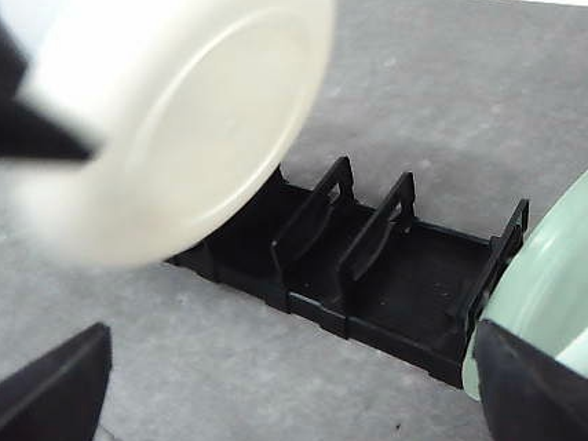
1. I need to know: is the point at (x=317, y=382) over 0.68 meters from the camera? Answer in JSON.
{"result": false}
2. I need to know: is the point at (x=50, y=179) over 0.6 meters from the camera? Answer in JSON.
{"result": false}
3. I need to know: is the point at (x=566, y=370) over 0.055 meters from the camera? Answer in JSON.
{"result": true}
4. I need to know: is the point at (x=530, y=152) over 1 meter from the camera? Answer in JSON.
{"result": false}
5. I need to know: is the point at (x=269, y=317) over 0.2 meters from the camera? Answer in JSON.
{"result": true}
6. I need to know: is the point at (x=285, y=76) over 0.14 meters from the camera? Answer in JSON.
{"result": true}
